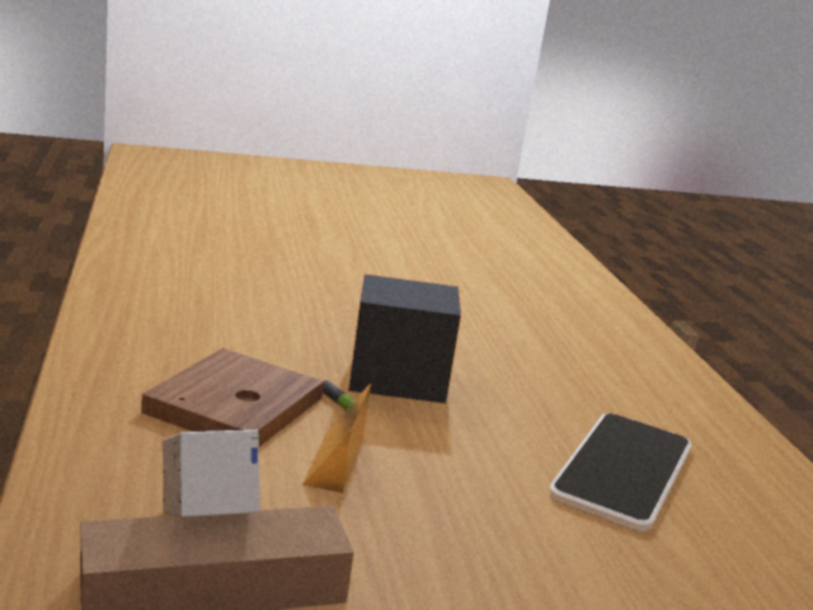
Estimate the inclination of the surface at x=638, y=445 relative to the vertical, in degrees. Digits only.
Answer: 90
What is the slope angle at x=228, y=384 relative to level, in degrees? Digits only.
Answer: 0
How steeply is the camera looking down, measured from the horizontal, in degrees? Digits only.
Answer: 21
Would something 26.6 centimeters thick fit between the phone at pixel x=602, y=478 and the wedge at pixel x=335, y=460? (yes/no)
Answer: No
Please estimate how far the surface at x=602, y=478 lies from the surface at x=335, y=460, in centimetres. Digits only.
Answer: 18.8
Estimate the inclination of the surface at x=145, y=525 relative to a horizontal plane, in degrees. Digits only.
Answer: 0
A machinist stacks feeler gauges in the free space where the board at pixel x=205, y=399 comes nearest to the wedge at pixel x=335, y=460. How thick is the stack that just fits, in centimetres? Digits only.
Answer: 2.7
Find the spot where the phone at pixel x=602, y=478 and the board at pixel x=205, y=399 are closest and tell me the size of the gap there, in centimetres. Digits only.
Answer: 18.6
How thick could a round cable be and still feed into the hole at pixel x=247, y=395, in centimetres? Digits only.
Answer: 1.8
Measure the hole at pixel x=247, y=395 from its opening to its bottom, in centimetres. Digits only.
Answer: 0.7
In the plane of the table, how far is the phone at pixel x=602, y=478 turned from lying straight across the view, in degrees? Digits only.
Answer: 64
